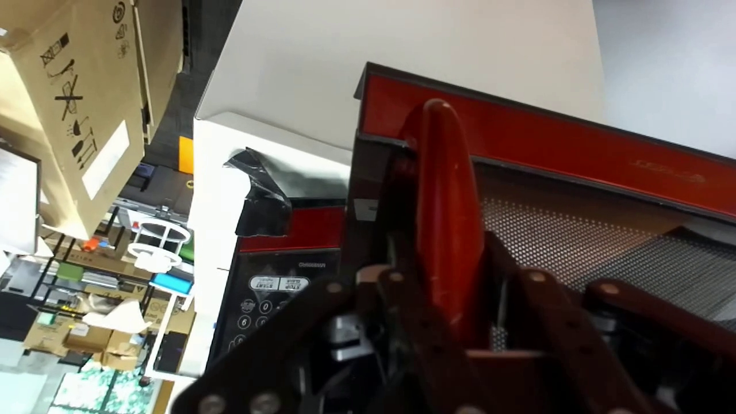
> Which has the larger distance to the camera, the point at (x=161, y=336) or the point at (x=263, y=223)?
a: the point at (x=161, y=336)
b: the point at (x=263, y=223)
a
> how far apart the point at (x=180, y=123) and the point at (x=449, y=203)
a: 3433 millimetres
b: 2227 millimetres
b
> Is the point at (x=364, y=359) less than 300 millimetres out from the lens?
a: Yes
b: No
a
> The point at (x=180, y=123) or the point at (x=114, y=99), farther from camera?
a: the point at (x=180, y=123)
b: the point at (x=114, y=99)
a
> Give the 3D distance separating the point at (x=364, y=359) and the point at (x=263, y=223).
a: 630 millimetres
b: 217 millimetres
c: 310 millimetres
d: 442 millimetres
c
